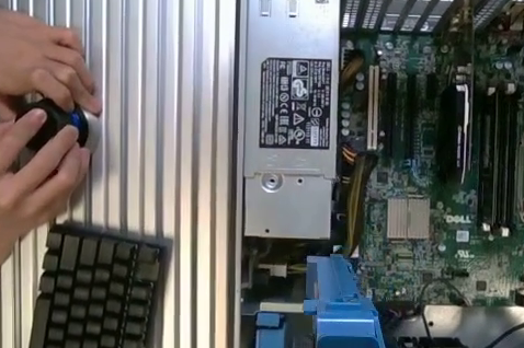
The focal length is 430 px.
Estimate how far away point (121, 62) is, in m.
0.475
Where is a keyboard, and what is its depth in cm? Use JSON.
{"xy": [101, 280], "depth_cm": 45.4}
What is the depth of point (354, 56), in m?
0.392
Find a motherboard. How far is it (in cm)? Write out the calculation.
Pixel: (499, 134)
Edges: (492, 31), (492, 304)
Size in the image = 304 − 31 = 273 px
Physical size ≈ 29.2 cm
Distance = focal length × physical size / size in the image = 430 × 29.2 / 273 = 46.0 cm
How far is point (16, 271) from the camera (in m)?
0.492
